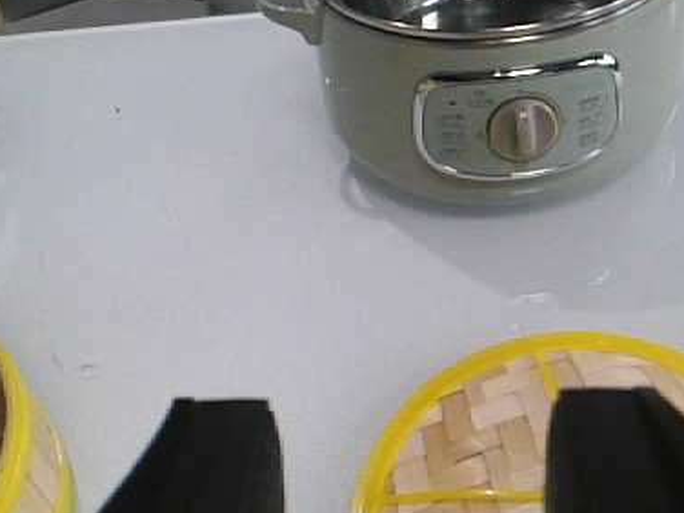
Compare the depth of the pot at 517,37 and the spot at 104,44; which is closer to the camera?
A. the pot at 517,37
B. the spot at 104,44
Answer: A
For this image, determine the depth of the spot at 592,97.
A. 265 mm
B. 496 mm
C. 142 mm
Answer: B
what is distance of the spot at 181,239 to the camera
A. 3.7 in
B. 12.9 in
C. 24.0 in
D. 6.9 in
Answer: C
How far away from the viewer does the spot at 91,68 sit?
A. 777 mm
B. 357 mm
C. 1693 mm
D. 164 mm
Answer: A
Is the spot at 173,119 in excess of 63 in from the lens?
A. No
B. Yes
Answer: A
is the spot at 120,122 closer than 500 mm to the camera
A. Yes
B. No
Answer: B
